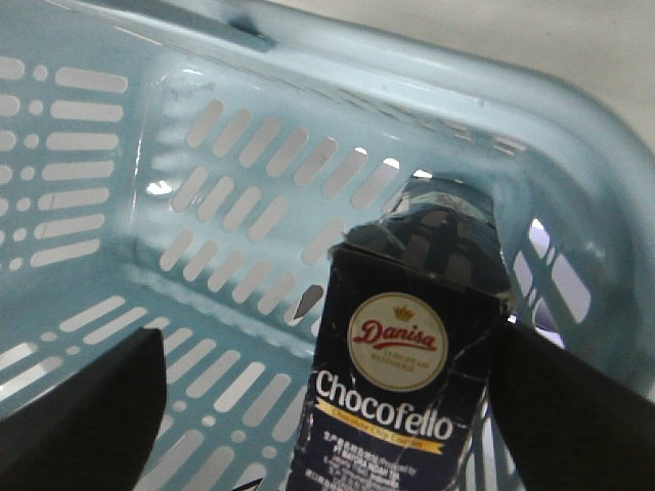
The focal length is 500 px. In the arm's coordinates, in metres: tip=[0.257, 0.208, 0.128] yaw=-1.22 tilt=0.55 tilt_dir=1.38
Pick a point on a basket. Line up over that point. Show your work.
Basket: at (191, 150)
Spot straight below the gripper: (328, 355)
Offset right in the image ≈ -0.169 m
Offset up in the image ≈ 0.059 m
Image right, in the arm's axes = (cos(yaw), sin(yaw)) = (cos(-1.22), sin(-1.22)) = (0.344, -0.939)
Image up, in the arm's axes = (-sin(yaw), cos(yaw)) = (0.939, 0.344)
Move = offset right × image right + offset up × image up = -0.169 × (0.344, -0.939) + 0.059 × (0.939, 0.344) = (-0.003, 0.179) m
New position = tip + move = (0.257, 0.208) + (-0.003, 0.179) = (0.254, 0.387) m
Distance to move = √((-0.003)² + 0.179²) = 0.179 m
Already lined up (within 0.02 m)? 0.179 ≥ 0.02, so no
